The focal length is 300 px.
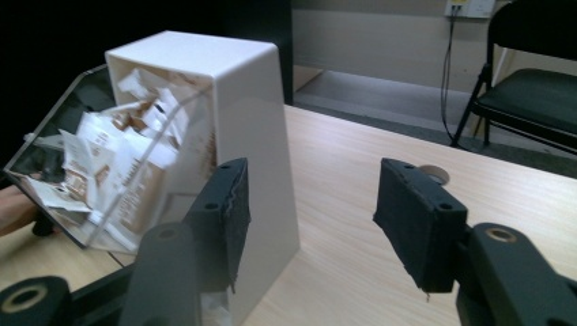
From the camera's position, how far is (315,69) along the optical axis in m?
2.019

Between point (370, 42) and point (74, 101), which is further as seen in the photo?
point (370, 42)

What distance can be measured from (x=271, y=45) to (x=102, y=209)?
0.537 ft

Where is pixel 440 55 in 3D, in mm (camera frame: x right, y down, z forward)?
(742, -525, 1432)

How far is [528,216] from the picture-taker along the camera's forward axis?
1.233 ft

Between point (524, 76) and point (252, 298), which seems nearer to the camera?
point (252, 298)

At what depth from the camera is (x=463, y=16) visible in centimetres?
129.0

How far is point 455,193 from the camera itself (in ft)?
1.372

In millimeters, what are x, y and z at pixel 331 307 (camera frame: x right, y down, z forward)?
(46, 154, 312)

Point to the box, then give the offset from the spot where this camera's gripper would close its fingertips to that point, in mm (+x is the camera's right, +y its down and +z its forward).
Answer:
(238,102), offset (-43, -48, 92)

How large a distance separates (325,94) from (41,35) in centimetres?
165.7

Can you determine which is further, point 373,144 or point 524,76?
point 524,76

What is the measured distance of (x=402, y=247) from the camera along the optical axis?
8.7cm

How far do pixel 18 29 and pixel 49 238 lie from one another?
0.441 meters

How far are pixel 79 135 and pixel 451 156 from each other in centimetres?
49.7

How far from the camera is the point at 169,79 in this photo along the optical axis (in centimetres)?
24.6

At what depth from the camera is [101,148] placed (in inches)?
8.88

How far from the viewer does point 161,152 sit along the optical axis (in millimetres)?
182
